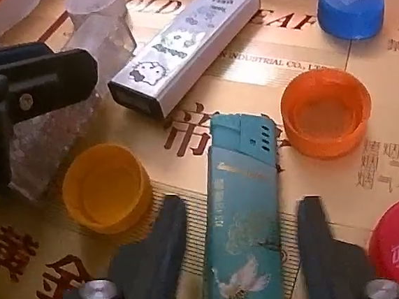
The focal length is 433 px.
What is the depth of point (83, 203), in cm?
13.7
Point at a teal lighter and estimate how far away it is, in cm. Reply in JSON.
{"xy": [243, 247], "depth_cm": 11.7}
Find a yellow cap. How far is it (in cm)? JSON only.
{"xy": [107, 188], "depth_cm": 13.8}
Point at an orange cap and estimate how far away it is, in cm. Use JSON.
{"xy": [325, 112], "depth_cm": 14.9}
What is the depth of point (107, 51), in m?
0.17
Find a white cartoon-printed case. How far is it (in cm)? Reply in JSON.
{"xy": [184, 48], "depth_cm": 16.5}
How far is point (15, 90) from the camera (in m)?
0.11
